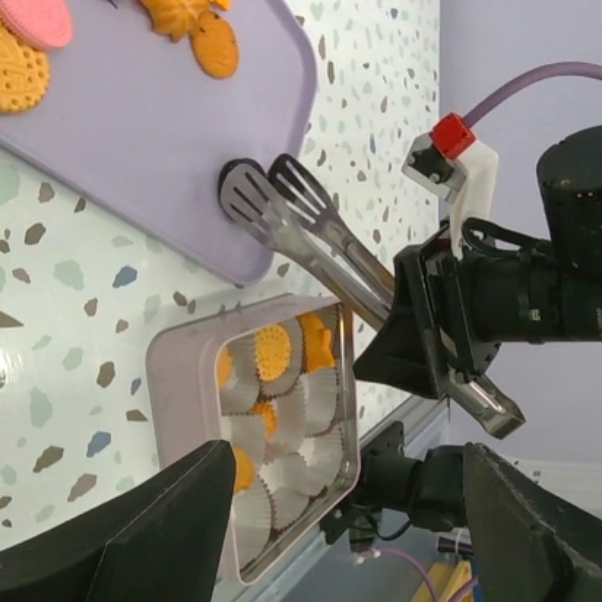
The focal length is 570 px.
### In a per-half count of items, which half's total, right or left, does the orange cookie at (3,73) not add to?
right

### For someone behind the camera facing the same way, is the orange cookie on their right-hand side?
no

